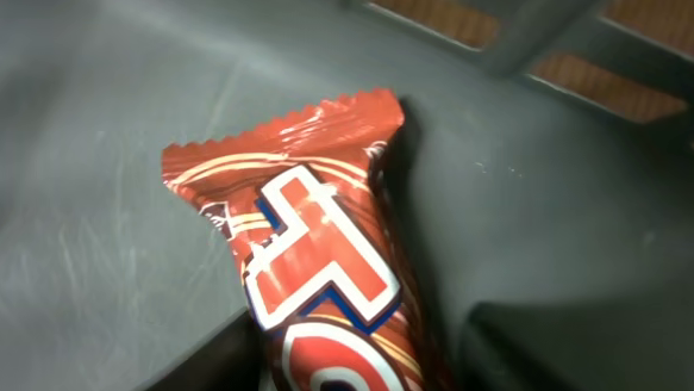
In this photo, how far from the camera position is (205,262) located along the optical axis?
10.0 cm

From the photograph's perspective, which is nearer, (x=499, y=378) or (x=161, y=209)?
(x=499, y=378)

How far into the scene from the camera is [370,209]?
0.233 ft

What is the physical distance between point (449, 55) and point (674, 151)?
56 millimetres

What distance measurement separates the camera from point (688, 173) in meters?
0.089

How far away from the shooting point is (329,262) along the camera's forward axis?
6.9cm

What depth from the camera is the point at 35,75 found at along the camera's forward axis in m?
0.101

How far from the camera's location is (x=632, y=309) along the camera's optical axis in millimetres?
94

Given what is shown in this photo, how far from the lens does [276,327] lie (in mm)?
69

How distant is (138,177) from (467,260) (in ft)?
0.282

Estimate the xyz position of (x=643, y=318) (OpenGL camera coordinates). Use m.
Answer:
(0.075, -0.031, -0.094)

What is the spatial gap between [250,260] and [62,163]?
66 mm

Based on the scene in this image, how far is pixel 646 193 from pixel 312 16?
9.2 cm

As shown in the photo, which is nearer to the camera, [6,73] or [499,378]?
[499,378]

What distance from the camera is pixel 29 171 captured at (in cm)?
10.2

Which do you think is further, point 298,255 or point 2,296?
point 2,296

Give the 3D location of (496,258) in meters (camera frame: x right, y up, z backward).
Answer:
(0.038, -0.016, -0.095)

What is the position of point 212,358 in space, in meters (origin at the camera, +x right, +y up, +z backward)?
(-0.024, -0.029, -0.070)

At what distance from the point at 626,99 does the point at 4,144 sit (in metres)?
0.146

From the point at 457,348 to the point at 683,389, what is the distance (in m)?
0.059

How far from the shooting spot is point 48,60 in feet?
0.330
